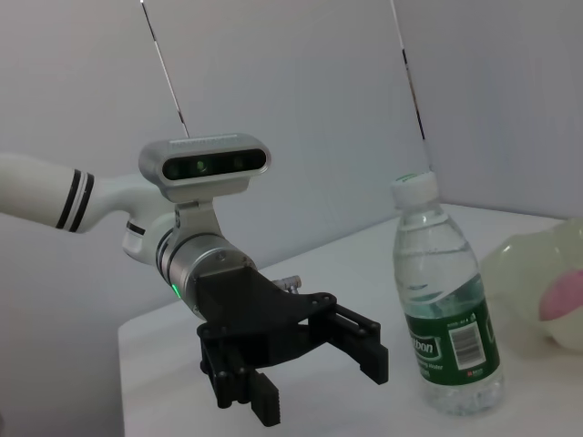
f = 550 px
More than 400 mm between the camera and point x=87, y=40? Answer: Yep
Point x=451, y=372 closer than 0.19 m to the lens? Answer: Nope
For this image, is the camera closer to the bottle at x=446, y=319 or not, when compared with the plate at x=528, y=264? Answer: Yep
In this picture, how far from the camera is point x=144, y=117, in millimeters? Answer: 839 mm
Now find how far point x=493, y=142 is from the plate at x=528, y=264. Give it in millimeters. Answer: 347 mm
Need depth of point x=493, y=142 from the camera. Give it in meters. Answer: 0.838 m
